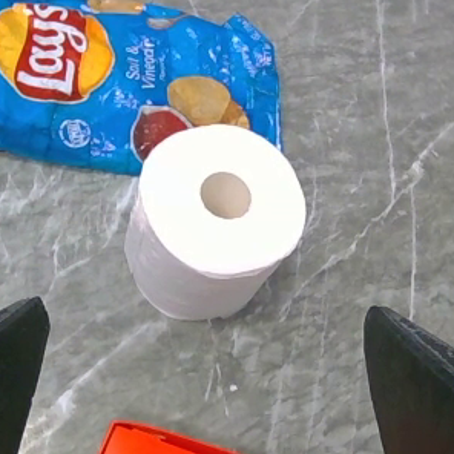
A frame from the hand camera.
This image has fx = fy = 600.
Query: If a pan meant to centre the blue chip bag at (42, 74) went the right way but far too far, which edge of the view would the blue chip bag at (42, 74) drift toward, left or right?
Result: right
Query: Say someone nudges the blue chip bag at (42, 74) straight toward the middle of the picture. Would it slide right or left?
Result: right
